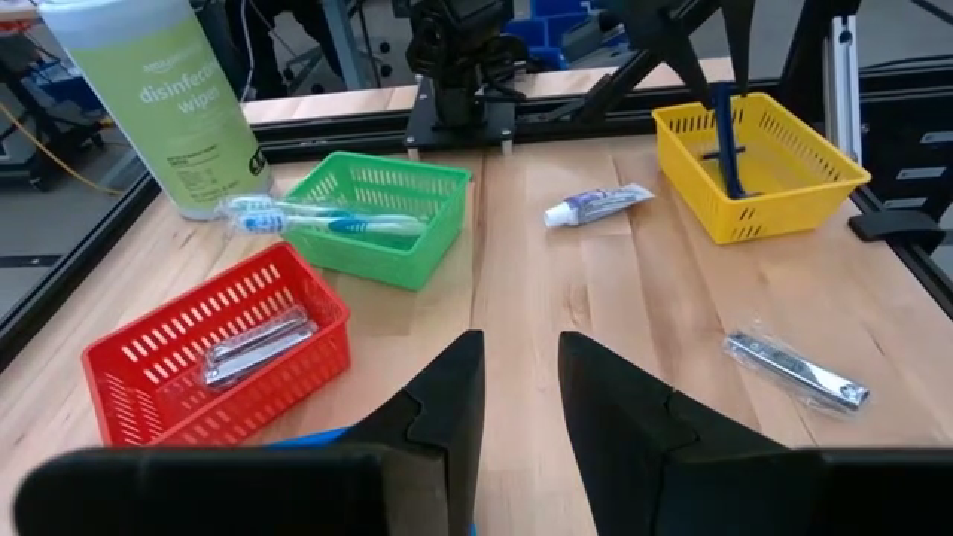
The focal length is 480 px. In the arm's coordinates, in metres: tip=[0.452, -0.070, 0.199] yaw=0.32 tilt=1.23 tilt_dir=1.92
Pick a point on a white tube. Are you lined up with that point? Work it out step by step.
White tube: pixel (597, 204)
Going straight down, the gripper lands: below the picture
Offset right in the picture ≈ 0.079 m
Offset up in the picture ≈ 0.298 m
Picture right, in the arm's axes = (cos(yaw), sin(yaw)) = (cos(0.32), sin(0.32)) = (0.949, 0.315)
Picture up, in the arm's axes = (-sin(yaw), cos(yaw)) = (-0.315, 0.949)
Move = offset right × picture right + offset up × picture up = 0.079 × (0.949, 0.315) + 0.298 × (-0.315, 0.949) = (-0.019, 0.308) m
Goal = tip + move = (0.452, -0.070) + (-0.019, 0.308) = (0.433, 0.238) m
Length of the move = √((-0.019)² + 0.308²) = 0.309 m
Lined up (within 0.02 m)? 0.309 ≥ 0.02, so no
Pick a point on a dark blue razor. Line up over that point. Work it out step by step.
Dark blue razor: pixel (725, 137)
Going straight down, the gripper lands: below the picture
Offset right in the picture ≈ 0.189 m
Offset up in the picture ≈ 0.318 m
Picture right, in the arm's axes = (cos(yaw), sin(yaw)) = (cos(0.32), sin(0.32)) = (0.949, 0.315)
Picture up, in the arm's axes = (-sin(yaw), cos(yaw)) = (-0.315, 0.949)
Move = offset right × picture right + offset up × picture up = 0.189 × (0.949, 0.315) + 0.318 × (-0.315, 0.949) = (0.079, 0.361) m
Goal = tip + move = (0.452, -0.070) + (0.079, 0.361) = (0.531, 0.291) m
Length of the move = √(0.079² + 0.361²) = 0.370 m
Lined up to begin with (within 0.02 m)? 0.370 ≥ 0.02, so no
